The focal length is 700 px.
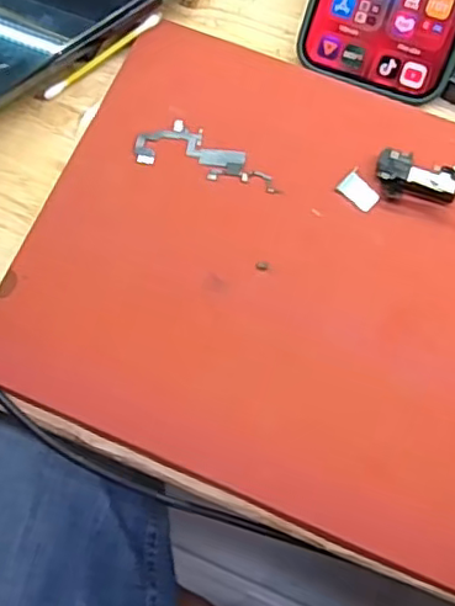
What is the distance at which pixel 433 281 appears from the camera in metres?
0.310

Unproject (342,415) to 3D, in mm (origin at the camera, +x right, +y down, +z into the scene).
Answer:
(48, 46, 294)

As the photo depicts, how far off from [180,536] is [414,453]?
70.9 centimetres

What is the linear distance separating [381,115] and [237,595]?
75.3 centimetres

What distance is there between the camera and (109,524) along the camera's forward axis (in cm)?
43.6

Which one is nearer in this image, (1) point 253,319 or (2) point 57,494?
(1) point 253,319

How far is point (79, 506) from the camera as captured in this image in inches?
16.68

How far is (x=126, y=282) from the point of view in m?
0.311

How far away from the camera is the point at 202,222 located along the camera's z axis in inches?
12.56

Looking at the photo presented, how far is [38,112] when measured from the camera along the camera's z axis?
0.339m

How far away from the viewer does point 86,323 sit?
0.306 metres

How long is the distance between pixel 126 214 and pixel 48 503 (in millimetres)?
190

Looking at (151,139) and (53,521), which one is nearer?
(151,139)

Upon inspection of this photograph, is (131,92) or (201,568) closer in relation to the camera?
(131,92)

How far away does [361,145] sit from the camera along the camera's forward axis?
0.324 metres

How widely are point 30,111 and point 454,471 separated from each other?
255 mm

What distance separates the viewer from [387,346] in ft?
0.982

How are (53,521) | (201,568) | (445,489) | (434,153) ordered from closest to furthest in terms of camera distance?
(445,489) < (434,153) < (53,521) < (201,568)

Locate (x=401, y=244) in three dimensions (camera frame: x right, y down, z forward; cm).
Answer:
(7.8, -2.7, 31.4)

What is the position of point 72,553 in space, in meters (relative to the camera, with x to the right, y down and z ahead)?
(-0.092, 0.147, 0.422)

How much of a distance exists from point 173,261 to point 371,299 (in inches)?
3.53

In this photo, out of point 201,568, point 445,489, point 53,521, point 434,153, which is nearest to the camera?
point 445,489

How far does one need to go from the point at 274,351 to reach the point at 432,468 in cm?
7.9
